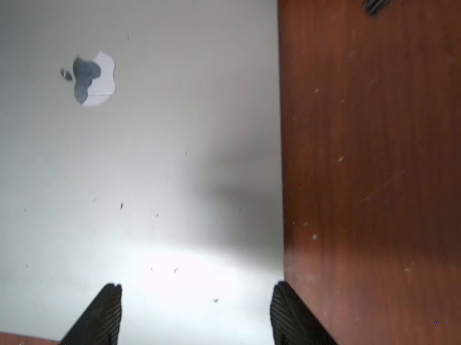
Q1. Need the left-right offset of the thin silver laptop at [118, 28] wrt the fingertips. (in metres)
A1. Left 0.053 m.

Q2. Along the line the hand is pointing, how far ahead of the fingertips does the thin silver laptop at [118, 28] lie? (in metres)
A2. About 0.115 m.

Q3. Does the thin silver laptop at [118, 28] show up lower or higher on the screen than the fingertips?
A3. Higher.

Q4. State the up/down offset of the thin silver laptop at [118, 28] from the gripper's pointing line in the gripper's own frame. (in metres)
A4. Up 0.075 m.

